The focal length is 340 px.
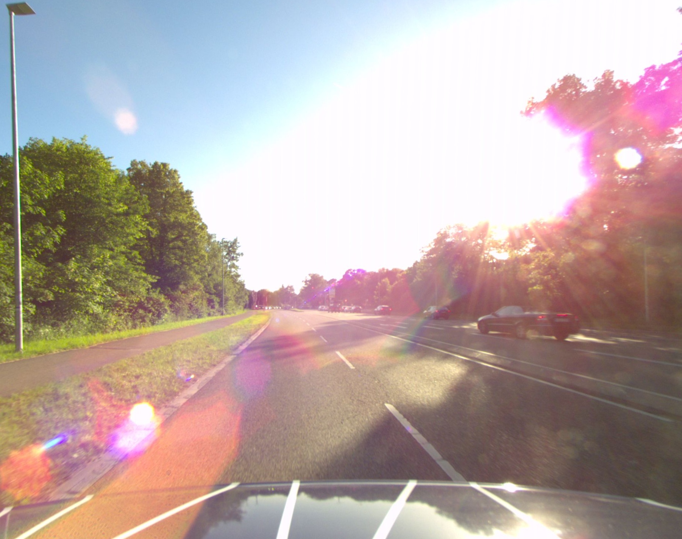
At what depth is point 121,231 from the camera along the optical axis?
76.0ft

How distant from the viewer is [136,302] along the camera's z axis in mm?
18753

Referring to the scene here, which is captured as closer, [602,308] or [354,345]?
[354,345]

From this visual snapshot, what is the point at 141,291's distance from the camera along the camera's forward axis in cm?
2109

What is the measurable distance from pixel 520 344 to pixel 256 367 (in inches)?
378

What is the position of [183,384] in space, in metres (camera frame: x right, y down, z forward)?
(-3.28, 2.37, 6.54)

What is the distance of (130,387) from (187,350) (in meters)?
5.99

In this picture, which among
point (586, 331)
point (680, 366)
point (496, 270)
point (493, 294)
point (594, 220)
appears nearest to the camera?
point (680, 366)

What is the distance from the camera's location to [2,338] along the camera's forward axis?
999 cm

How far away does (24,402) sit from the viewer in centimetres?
521

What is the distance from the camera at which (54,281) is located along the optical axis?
12.4 metres

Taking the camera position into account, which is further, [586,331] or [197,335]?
[197,335]

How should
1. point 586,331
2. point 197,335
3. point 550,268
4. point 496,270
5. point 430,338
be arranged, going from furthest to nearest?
point 496,270
point 550,268
point 197,335
point 430,338
point 586,331

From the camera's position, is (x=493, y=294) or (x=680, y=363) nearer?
(x=680, y=363)

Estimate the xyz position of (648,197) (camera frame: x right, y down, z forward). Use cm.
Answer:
(1439, -326, 1908)

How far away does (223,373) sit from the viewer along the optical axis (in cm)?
827

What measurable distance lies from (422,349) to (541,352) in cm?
341

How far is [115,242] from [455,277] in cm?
4548

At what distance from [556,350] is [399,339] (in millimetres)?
5398

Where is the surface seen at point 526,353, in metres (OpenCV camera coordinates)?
(5.41, 2.58, 10.92)

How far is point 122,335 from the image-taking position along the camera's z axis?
49.5 ft

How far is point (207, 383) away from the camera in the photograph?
7.07 metres

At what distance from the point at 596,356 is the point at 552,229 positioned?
21.2m
